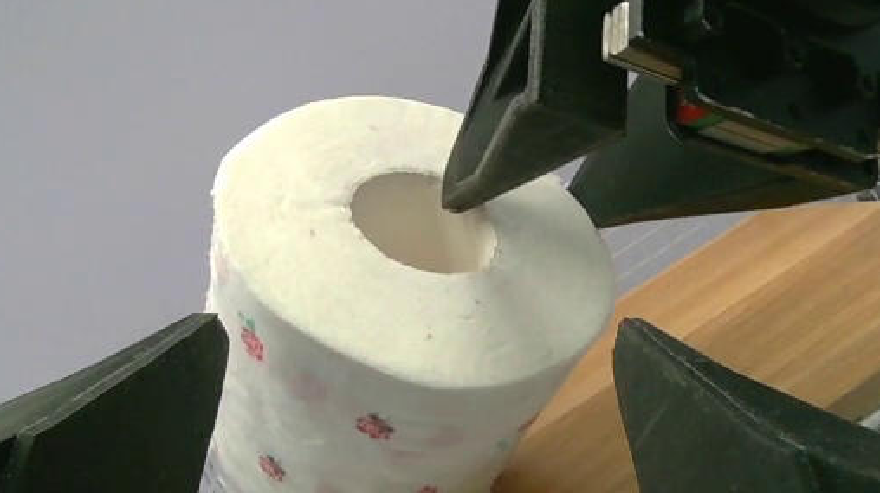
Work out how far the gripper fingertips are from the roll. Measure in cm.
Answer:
0.7
